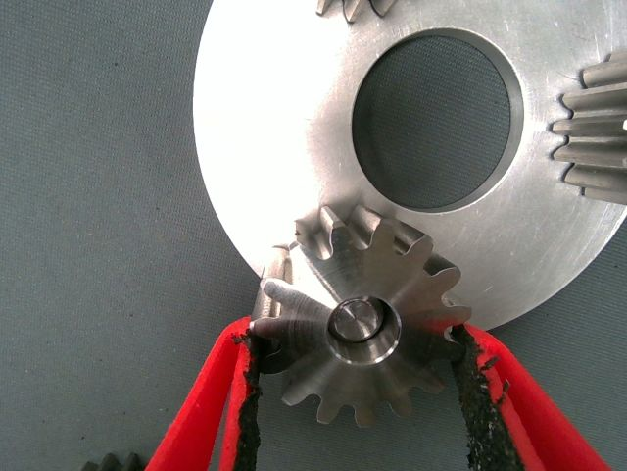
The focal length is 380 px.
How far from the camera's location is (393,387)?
0.087m

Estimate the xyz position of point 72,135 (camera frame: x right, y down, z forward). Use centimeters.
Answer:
(-7.3, -3.1, 11.1)

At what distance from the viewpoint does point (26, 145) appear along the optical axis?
111mm

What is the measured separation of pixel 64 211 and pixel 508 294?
14.4cm

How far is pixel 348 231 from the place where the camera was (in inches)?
3.26

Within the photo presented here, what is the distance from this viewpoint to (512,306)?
128mm

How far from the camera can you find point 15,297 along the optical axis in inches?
4.82

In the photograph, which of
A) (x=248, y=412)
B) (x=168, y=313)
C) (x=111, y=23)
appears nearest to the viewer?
(x=248, y=412)

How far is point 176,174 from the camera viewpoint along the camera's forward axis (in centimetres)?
11.5

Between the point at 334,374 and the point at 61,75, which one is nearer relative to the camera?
the point at 334,374

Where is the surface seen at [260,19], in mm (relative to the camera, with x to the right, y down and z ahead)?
(-16, -58, 99)

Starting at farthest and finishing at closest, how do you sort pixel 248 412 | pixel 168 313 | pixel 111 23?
pixel 168 313 → pixel 111 23 → pixel 248 412

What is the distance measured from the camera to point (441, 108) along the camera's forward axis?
4.57 inches

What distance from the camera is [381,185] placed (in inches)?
4.74

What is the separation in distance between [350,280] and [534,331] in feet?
0.313

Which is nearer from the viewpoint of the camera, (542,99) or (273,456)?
(542,99)

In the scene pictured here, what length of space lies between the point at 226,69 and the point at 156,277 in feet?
0.222

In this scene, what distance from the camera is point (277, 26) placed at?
10.0 cm

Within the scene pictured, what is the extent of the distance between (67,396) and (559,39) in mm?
194

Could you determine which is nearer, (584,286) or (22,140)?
(22,140)

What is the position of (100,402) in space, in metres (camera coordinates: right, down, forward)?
(-0.078, 0.057, 0.134)

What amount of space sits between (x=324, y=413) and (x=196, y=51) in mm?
102
